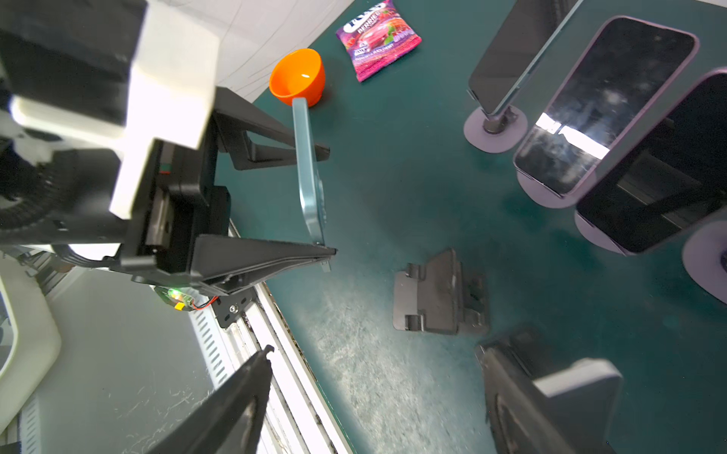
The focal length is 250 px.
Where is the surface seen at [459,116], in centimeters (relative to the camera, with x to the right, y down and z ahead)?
(13.3, -15.4, 41.1)

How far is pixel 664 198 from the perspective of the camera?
0.697 ft

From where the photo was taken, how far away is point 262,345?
0.380 meters

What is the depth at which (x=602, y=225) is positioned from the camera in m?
0.264

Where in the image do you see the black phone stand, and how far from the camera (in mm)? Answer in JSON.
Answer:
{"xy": [432, 294], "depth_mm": 251}

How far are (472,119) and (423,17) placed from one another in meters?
0.269

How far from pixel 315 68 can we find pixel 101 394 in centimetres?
65.7

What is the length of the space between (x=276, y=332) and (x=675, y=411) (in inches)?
17.64

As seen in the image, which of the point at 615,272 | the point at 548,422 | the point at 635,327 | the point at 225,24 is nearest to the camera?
the point at 548,422

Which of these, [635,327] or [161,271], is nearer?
[161,271]

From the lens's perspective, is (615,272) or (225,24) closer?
(615,272)

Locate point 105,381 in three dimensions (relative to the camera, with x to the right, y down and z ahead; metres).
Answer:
(-0.467, 0.262, 0.440)

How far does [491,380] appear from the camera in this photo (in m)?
0.087

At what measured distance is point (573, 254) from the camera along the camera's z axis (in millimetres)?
300

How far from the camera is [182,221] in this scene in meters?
0.145

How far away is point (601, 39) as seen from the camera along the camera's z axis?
0.235 m

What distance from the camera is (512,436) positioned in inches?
3.07

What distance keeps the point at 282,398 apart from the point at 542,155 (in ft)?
1.422
